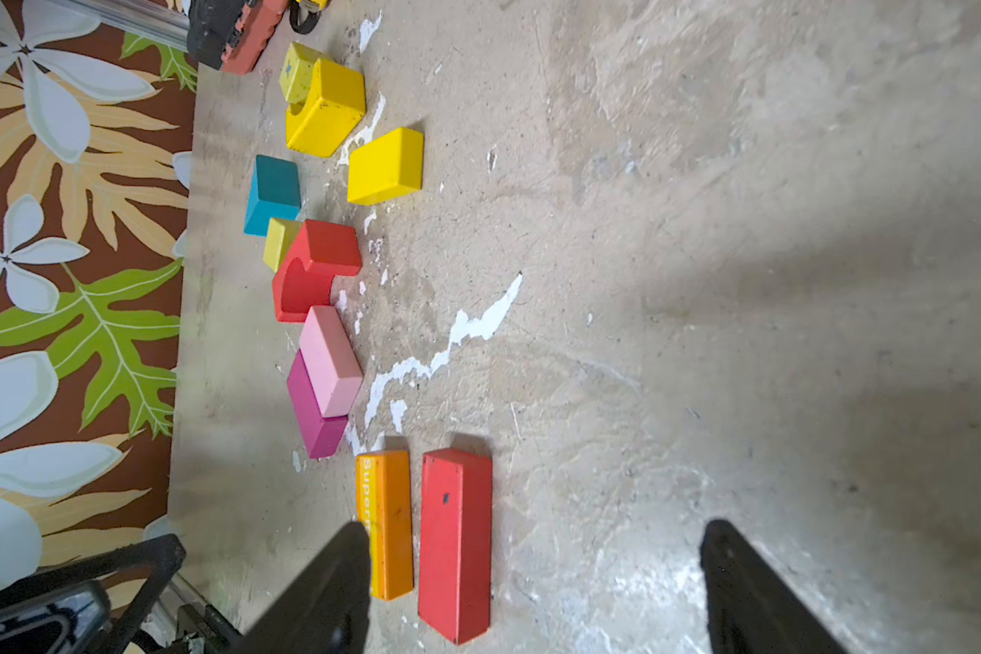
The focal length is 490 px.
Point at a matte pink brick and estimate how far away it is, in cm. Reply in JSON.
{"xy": [329, 359], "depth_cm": 27.6}
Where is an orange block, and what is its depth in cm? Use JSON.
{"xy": [382, 467], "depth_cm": 22.7}
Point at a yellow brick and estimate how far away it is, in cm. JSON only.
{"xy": [387, 161], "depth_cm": 24.9}
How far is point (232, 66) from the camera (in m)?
0.494
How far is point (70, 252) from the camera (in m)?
0.650
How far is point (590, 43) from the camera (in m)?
0.176
